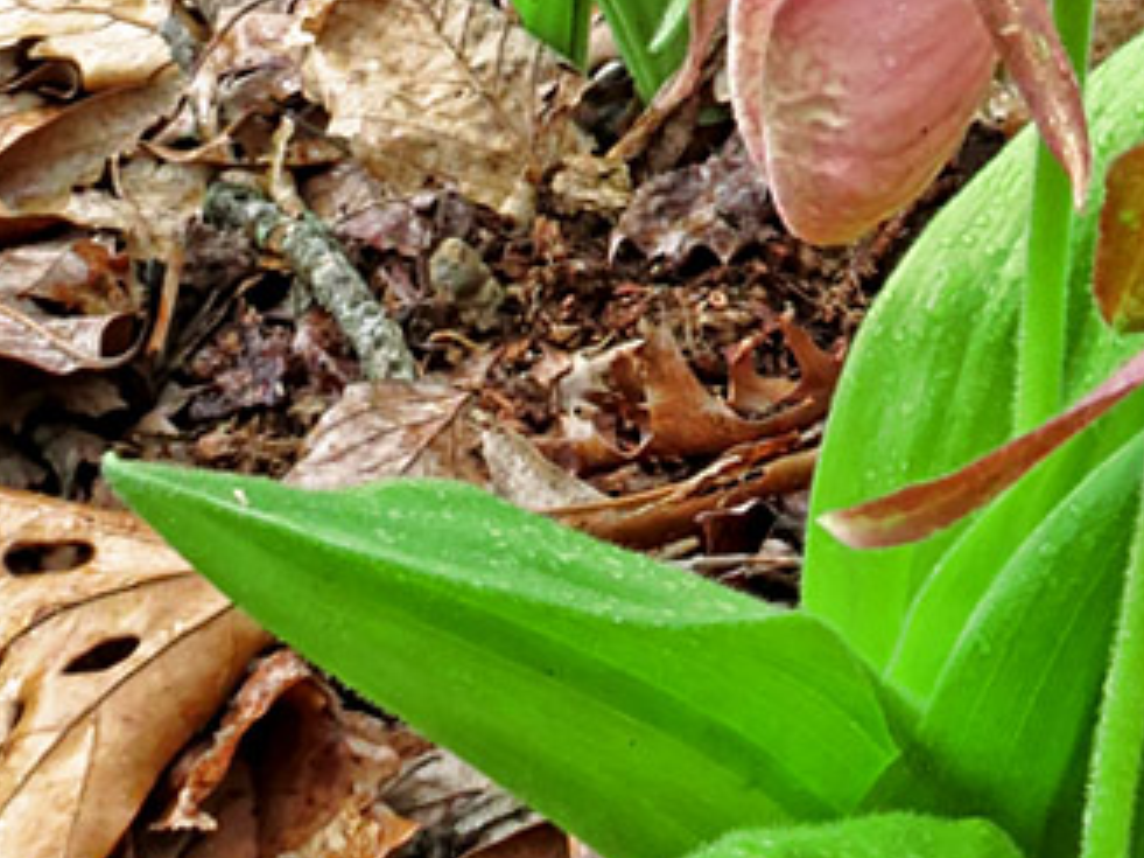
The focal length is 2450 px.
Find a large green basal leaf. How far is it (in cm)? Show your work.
Position in the image: (544, 653)
Endpoints: (110, 478), (872, 786)
Size in pixels = sqrt((872 - 110)^2 + (786 - 478)^2) = 822 px
Real size ≈ 8.6 cm
Depth = focal length * real size / size in pixels = 2450 * 8.6 / 822 = 25.6 cm
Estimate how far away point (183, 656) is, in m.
0.41
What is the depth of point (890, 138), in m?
0.27
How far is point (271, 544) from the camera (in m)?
0.25
